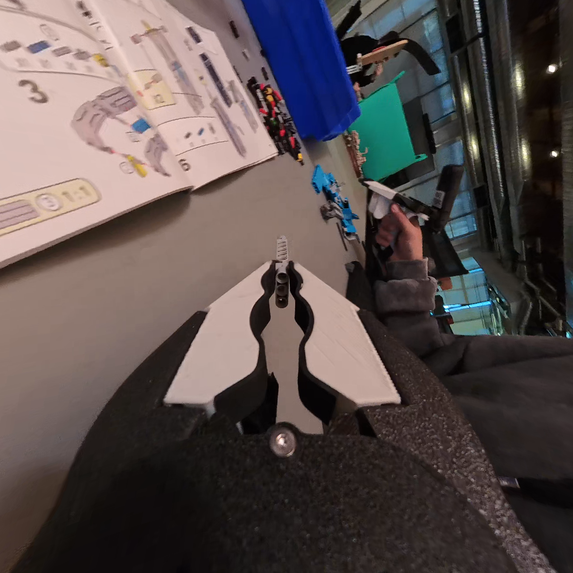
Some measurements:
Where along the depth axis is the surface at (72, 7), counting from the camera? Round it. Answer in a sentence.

The range from the camera to the surface at (72, 7) is 11 cm.

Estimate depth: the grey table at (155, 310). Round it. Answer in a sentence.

Looking through the camera, the grey table at (155, 310) is about 12 cm away.

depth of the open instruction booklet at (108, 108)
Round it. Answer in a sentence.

The picture puts the open instruction booklet at (108, 108) at a depth of 10 cm.

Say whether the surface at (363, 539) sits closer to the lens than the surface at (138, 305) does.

Yep

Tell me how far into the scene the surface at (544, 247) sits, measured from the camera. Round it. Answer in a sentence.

The surface at (544, 247) has a depth from the camera of 439 cm.

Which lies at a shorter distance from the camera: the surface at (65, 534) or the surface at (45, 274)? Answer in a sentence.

Of the surface at (65, 534) and the surface at (45, 274), the camera is closer to the surface at (65, 534).

